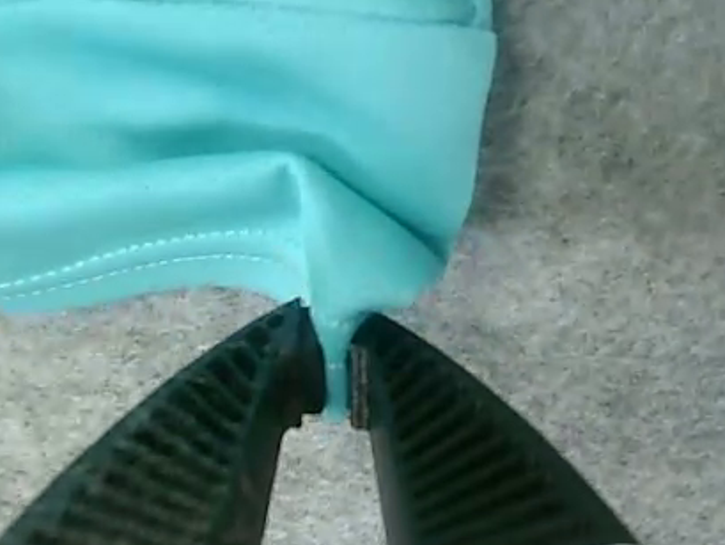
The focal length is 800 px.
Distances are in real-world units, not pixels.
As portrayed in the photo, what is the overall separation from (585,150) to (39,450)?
0.442 ft

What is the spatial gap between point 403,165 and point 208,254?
40mm

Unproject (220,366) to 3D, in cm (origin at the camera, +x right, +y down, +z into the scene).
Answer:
(-2.0, 1.3, 11.5)

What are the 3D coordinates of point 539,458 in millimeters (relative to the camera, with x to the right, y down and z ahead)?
(21, 22, 98)

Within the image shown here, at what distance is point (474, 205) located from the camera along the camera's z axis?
143 mm

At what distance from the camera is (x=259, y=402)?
0.108 metres

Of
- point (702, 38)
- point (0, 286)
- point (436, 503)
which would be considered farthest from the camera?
point (0, 286)

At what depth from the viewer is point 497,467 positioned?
98 millimetres

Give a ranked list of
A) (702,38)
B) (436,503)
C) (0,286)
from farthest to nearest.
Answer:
1. (0,286)
2. (702,38)
3. (436,503)

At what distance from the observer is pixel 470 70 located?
0.406ft

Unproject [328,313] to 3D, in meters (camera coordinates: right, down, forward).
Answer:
(-0.005, 0.007, 0.131)

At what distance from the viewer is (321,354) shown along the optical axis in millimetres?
131

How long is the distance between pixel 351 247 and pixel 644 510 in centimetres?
10.2

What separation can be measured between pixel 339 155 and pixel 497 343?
5.3 centimetres

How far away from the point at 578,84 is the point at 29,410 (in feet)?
0.435

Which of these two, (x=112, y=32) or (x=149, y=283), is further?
(x=149, y=283)

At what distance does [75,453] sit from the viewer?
0.605ft

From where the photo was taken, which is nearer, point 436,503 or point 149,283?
point 436,503

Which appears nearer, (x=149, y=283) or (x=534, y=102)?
(x=534, y=102)

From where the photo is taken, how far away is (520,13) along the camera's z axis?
0.124 metres

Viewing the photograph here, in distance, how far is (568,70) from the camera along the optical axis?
12.9cm

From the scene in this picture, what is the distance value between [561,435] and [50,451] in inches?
4.42

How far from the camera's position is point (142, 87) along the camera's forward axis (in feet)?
0.422
